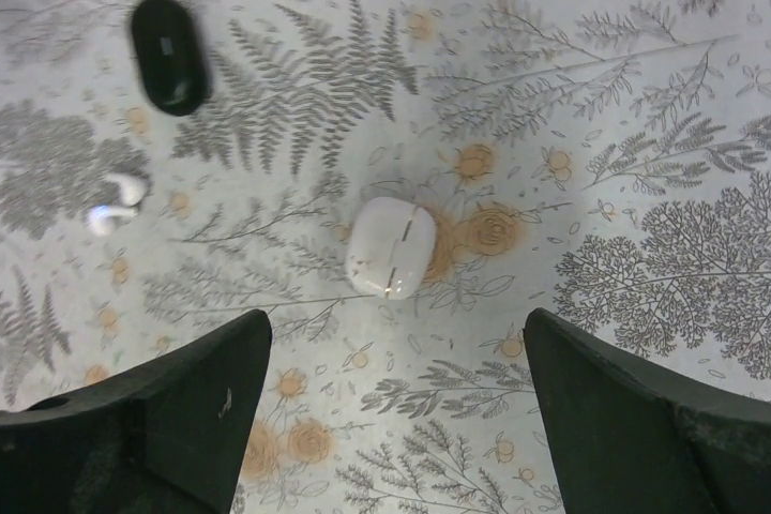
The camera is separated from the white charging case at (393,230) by 24.5 cm.
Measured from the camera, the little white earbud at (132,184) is 28.0 cm away.
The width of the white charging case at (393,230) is 4.5 cm.
